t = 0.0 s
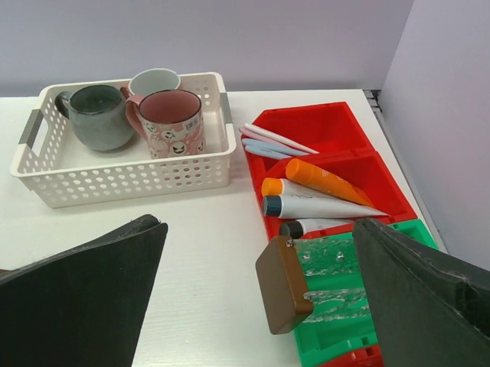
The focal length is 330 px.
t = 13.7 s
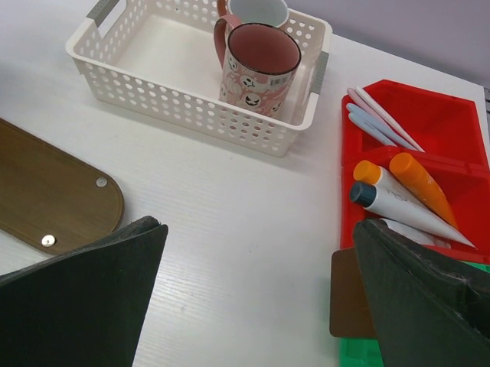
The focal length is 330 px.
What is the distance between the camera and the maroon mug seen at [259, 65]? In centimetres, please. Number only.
35.9
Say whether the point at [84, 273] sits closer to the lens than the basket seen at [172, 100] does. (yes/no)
Yes
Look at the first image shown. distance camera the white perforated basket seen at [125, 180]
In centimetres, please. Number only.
47.2
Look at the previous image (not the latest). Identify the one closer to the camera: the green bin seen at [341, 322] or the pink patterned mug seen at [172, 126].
green bin
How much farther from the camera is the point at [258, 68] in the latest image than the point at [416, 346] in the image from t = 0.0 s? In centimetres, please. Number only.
26.9
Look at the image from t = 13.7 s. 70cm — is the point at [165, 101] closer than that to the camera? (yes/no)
Yes
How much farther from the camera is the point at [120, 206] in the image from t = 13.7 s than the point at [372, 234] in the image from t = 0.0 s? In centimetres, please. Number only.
24.3
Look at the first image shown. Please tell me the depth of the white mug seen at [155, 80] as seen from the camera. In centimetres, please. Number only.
53.9
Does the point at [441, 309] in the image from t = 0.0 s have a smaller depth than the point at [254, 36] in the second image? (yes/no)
Yes
